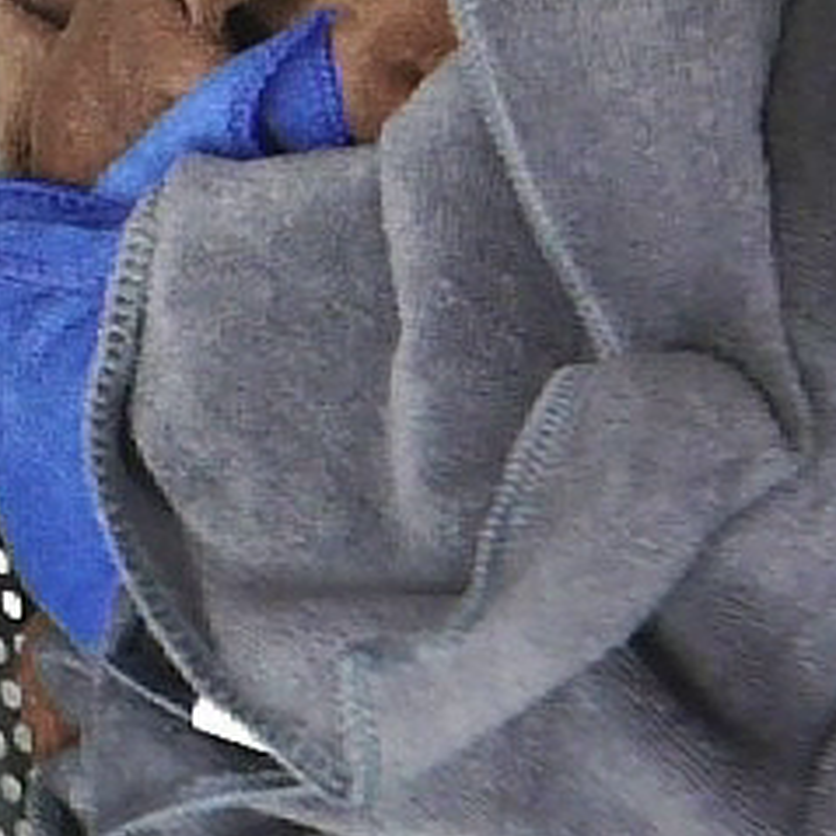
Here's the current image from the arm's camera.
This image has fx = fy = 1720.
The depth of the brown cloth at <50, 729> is 37.4 centimeters.
